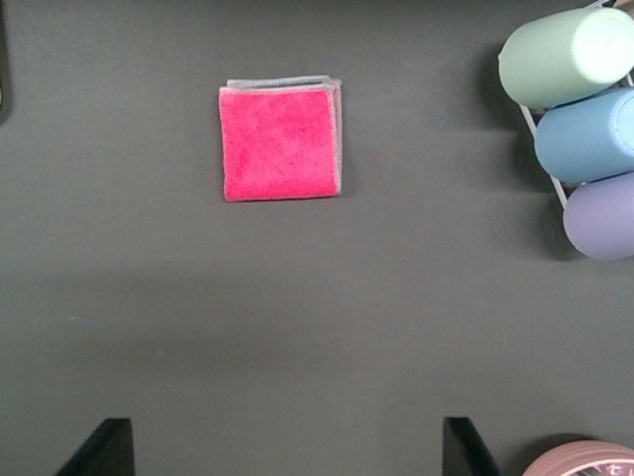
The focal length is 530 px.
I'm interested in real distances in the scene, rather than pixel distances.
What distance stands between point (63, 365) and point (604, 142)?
60.5cm

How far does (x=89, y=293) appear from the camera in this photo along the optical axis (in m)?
0.602

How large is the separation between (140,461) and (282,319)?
0.847ft

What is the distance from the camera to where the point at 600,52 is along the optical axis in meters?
0.384

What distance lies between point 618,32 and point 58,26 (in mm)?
520

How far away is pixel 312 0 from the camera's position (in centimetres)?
53.9

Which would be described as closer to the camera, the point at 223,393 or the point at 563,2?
the point at 563,2

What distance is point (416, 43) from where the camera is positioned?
54.4cm

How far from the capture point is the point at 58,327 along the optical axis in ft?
1.996

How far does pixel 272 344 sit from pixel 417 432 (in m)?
0.204

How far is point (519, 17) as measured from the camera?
0.536m

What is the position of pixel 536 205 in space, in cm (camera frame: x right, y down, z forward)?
(23.6, -3.4, 57.0)

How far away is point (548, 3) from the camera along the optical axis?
532 mm

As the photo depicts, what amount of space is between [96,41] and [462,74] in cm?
38.2

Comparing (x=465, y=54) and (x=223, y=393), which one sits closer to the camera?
(x=465, y=54)

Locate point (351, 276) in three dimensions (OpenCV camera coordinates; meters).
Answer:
(0.039, 0.044, 0.591)

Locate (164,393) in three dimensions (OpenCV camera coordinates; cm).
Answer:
(-18.2, 18.5, 62.3)

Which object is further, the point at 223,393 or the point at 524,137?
the point at 223,393

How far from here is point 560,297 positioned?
58.8cm

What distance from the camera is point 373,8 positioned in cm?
53.9

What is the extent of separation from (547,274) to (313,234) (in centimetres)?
26.2
